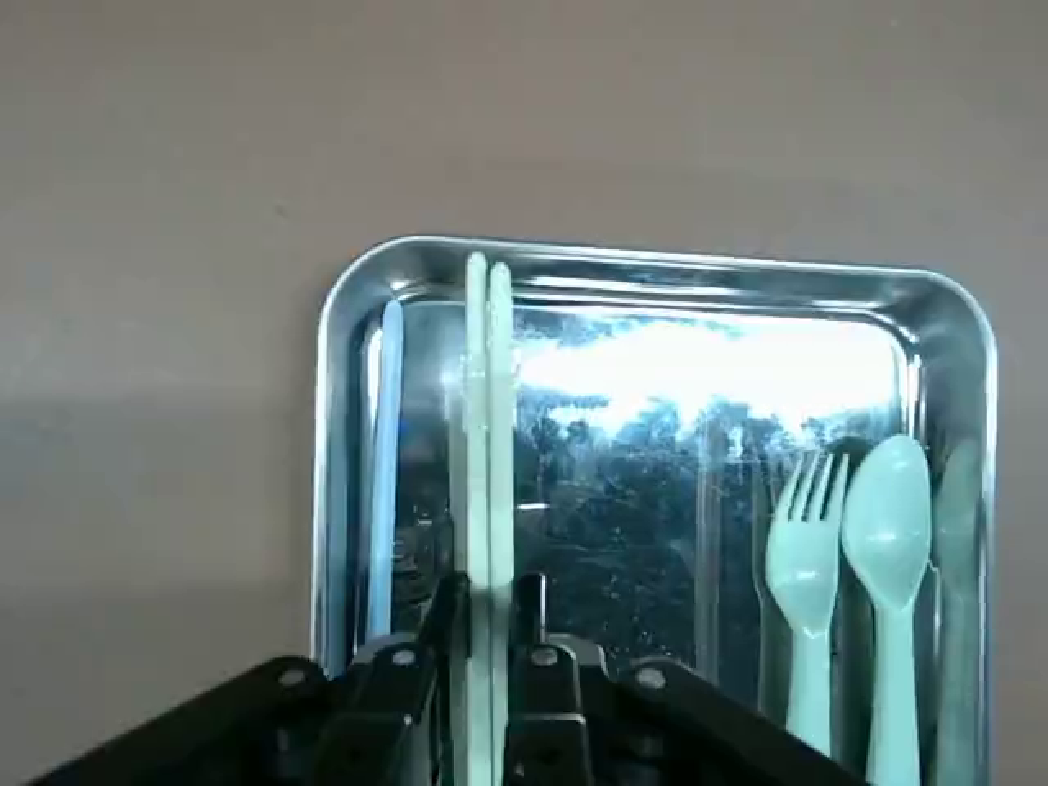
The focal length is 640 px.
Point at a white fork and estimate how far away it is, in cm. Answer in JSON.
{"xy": [801, 567], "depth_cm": 20.0}
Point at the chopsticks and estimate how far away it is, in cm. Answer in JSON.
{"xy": [487, 426], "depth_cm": 15.7}
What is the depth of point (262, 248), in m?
0.184
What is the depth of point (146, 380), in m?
0.178
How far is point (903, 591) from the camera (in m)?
0.201
